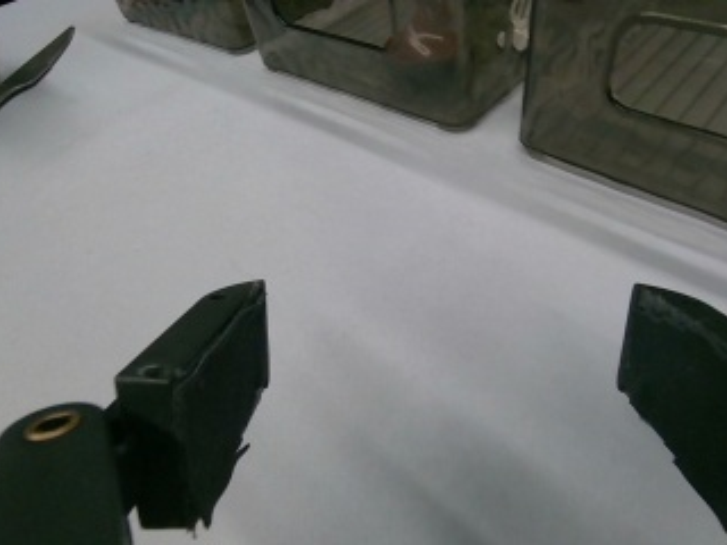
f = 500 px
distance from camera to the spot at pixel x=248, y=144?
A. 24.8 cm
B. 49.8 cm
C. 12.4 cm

A

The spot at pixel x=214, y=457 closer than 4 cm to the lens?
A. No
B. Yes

A

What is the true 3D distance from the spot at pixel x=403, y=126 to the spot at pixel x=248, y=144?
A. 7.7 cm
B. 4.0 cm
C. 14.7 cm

A

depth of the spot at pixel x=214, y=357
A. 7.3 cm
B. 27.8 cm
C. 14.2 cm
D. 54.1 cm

A

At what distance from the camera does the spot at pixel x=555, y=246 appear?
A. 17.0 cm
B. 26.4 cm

A

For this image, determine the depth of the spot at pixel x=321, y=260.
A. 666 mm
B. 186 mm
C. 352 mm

B

